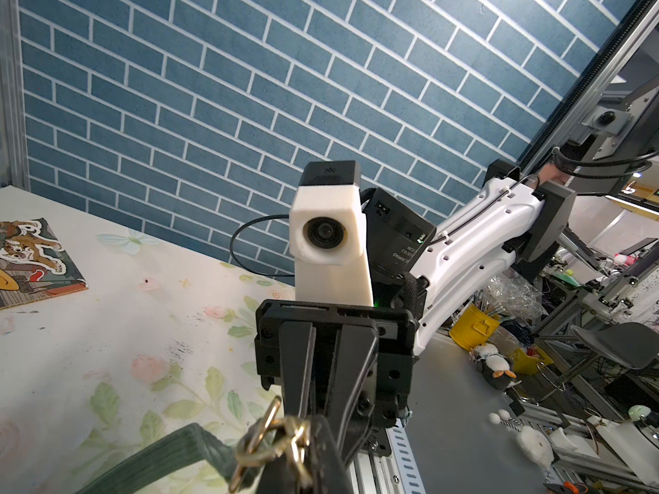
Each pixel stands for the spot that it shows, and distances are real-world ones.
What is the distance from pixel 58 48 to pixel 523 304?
1.107 m

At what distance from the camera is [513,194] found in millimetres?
346

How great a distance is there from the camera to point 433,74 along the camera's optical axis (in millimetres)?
572

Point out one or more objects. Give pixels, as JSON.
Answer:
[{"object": "strap", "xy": [156, 457]}]

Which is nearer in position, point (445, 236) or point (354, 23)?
point (445, 236)

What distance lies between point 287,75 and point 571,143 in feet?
1.911

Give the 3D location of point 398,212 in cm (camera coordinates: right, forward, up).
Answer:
(4.7, 20.2, 2.1)

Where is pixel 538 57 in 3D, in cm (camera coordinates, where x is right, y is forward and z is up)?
(38.6, 58.5, 33.0)

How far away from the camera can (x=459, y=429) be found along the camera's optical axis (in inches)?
22.26

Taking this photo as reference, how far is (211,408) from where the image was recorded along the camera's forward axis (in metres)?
0.355

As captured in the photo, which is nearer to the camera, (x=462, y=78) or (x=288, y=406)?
(x=288, y=406)

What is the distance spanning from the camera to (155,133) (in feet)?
1.778

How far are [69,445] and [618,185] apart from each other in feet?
2.733

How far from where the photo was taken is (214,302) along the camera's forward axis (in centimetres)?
51.7

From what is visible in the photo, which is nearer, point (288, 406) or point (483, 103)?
point (288, 406)

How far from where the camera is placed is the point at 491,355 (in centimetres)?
76.1

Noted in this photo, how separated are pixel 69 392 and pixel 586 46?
3.191 ft

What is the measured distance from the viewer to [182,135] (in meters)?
0.551
